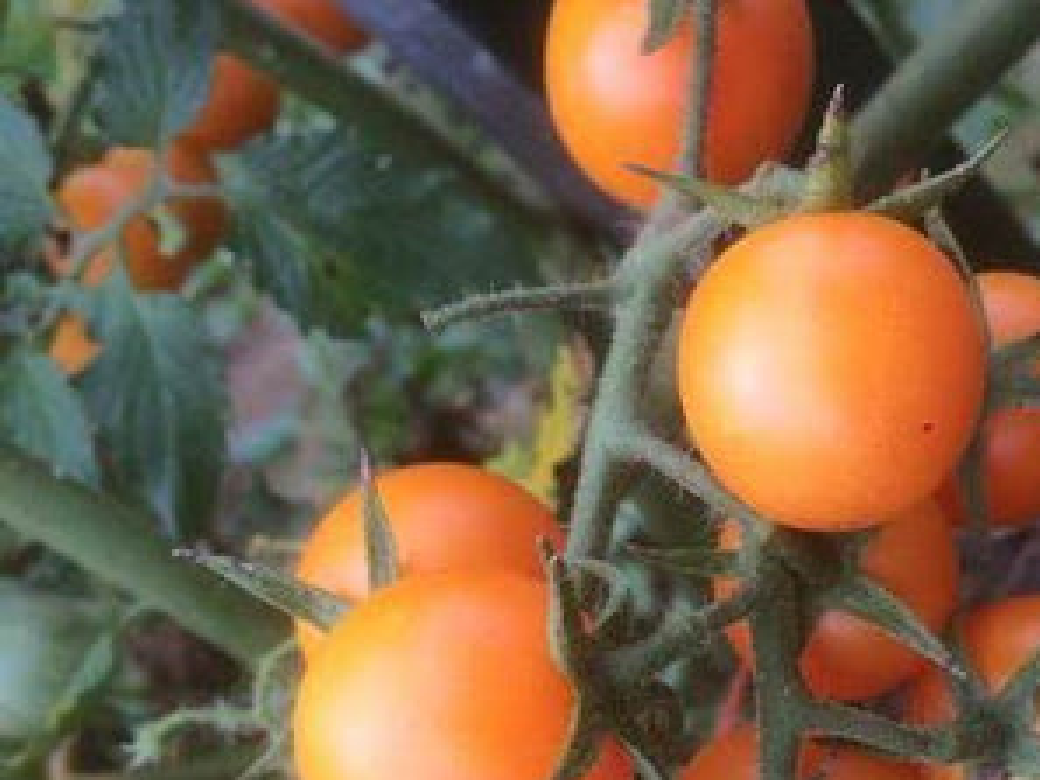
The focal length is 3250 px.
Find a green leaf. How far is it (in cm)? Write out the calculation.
Position in the image: (355, 229)
Endpoints: (229, 197), (523, 267)
Size in pixels = √((523 - 229)² + (267 - 197)²) = 302 px
Actual size ≈ 3.5 cm
Distance from the camera = focal length × actual size / size in pixels = 3250 × 3.5 / 302 = 37.7 cm
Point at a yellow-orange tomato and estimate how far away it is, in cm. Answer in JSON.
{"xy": [449, 736], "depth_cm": 26.3}
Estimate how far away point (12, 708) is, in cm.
37.8
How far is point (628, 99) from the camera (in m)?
0.31
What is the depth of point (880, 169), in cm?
34.3
